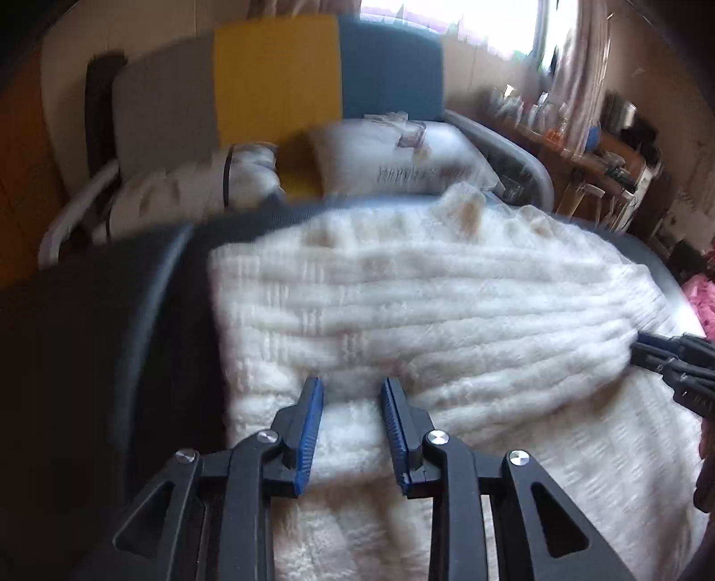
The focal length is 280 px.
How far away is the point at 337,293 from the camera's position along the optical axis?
0.14 metres

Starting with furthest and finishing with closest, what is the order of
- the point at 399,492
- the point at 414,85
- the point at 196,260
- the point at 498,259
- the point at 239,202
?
the point at 414,85 > the point at 239,202 > the point at 196,260 > the point at 498,259 > the point at 399,492

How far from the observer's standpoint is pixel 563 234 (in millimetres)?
230

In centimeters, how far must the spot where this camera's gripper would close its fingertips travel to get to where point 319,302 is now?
4.3

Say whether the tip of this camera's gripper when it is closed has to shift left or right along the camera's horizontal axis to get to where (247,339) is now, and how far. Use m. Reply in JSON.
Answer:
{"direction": "left", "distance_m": 0.045}

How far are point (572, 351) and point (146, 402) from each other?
0.24 meters

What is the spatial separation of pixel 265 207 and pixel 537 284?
0.25m

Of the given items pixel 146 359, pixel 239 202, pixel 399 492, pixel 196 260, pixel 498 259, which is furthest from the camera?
pixel 239 202

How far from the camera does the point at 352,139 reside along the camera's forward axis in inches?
23.89

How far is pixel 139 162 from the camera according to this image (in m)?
0.58

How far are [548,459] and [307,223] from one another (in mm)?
209

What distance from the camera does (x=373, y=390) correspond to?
117 mm

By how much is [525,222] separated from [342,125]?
24.49 inches

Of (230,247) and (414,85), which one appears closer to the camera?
(230,247)

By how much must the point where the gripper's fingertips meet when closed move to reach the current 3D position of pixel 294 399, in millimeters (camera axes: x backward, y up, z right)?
(23, -1, -23)

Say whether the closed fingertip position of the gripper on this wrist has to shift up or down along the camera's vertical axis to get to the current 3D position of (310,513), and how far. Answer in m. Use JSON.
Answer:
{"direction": "down", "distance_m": 0.037}

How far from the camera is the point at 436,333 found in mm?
129

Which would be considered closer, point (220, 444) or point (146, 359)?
point (220, 444)

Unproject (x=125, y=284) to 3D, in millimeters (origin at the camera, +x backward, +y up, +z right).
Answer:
(-181, 25, -199)

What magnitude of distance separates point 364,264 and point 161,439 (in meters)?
0.15

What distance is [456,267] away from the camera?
15.5 cm

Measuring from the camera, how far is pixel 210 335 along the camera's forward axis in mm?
151

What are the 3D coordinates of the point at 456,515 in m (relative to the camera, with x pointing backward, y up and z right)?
(-0.046, -0.046, 0.023)

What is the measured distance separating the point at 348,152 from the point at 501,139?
456 millimetres

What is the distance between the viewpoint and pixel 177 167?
0.53 meters

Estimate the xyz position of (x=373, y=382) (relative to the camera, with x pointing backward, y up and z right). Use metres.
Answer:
(-0.119, -0.031, 0.009)
